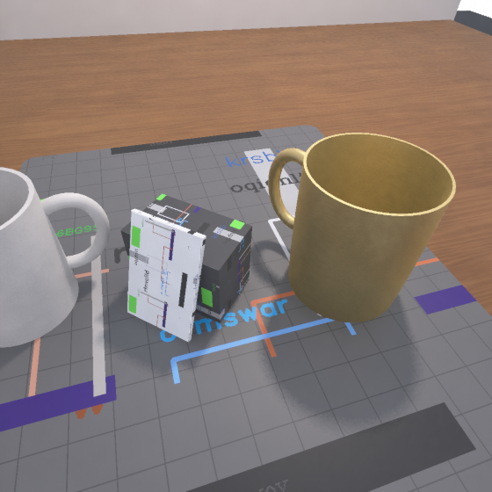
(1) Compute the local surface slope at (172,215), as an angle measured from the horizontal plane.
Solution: ~0 degrees
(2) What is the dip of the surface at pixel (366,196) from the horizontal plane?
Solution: ~89 degrees
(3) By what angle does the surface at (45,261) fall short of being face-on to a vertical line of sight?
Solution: ~90 degrees
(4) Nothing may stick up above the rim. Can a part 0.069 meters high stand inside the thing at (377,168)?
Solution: yes
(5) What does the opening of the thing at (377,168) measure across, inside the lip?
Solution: ~0.090 meters
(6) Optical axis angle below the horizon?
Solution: ~45 degrees
